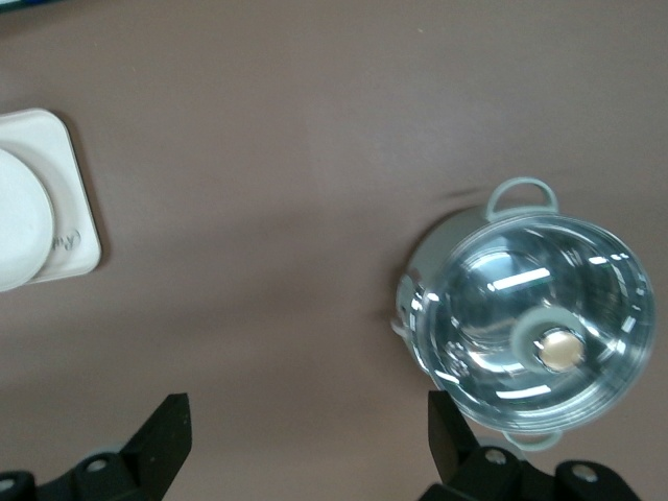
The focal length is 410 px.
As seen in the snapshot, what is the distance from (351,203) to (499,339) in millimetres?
254

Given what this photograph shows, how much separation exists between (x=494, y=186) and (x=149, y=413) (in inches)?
23.09

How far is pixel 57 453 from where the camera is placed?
0.613 m

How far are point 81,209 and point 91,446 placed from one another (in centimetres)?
36.1

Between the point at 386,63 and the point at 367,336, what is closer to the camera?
the point at 386,63

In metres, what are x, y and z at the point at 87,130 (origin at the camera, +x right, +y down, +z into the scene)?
(-0.329, -0.160, 0.528)

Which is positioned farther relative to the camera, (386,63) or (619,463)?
(619,463)

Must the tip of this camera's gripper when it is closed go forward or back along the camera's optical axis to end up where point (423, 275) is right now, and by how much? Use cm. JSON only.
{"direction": "forward", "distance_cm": 29.9}

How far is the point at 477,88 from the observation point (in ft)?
1.647

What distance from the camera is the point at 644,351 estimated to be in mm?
422

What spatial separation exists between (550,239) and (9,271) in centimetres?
70.6

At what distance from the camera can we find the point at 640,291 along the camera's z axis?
413mm

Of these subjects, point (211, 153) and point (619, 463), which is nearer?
point (211, 153)

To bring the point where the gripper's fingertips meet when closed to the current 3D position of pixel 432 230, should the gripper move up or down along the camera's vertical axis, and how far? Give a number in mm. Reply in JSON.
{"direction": "up", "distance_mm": 89}

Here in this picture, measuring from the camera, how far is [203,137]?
0.524 m

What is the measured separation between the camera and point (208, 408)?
59.1 cm

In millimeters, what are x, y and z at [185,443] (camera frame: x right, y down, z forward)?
(-55, 69, 144)

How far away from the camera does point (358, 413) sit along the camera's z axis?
58.3cm

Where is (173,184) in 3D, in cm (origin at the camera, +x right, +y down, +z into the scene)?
(-21.7, -9.0, 53.6)

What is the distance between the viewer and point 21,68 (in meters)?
0.517

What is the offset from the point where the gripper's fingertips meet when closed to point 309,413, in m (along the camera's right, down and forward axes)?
(-0.029, 0.175, 0.422)

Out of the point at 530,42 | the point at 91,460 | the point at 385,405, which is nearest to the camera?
the point at 91,460

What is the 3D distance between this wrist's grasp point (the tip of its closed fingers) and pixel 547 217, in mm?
348

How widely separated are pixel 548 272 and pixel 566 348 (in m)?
0.138

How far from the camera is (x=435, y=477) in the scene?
595mm

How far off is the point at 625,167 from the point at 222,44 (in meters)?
0.535

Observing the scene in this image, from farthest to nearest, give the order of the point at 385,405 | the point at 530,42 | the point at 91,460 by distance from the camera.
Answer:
the point at 385,405 > the point at 530,42 > the point at 91,460
